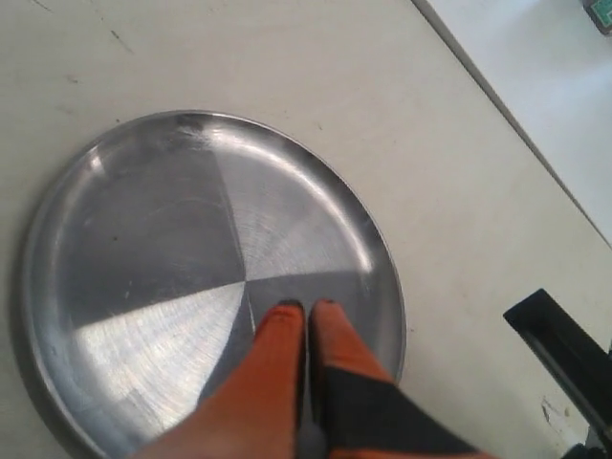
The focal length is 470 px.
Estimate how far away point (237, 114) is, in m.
0.39
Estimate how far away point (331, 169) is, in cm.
39.9
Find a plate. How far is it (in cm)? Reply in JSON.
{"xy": [189, 220], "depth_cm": 31.8}
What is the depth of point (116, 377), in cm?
25.1
